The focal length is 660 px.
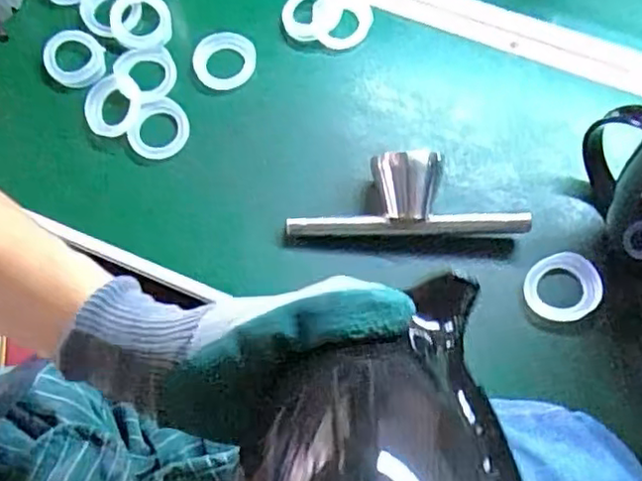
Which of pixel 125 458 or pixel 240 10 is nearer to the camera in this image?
pixel 125 458

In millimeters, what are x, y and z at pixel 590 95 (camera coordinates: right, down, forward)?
(260, -139, 634)

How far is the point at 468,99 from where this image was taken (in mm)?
621

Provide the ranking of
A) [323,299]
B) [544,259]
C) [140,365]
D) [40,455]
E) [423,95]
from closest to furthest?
[323,299]
[140,365]
[40,455]
[544,259]
[423,95]

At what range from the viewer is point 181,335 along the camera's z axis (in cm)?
28.9

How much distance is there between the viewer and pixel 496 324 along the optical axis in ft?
1.84

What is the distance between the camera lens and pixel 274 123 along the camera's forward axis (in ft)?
2.06

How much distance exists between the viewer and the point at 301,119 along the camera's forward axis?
0.63m

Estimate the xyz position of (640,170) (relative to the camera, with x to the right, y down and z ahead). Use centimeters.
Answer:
(23.2, -5.1, 48.1)

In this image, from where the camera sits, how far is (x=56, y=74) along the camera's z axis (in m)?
0.62

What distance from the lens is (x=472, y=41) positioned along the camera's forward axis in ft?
2.11

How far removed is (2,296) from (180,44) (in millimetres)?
486

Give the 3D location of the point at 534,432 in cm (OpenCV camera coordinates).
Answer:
(14.6, 13.1, 45.3)

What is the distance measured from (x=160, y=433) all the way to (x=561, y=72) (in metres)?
0.50

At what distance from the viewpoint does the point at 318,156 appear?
0.62 m

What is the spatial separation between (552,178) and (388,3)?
0.23 meters

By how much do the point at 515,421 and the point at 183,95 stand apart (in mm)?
411

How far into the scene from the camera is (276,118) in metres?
0.63

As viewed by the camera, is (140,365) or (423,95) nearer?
(140,365)

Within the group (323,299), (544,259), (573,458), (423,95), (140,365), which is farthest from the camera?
(423,95)

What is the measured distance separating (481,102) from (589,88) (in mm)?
113

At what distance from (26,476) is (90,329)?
150 millimetres

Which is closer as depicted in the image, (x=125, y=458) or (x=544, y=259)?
(x=125, y=458)
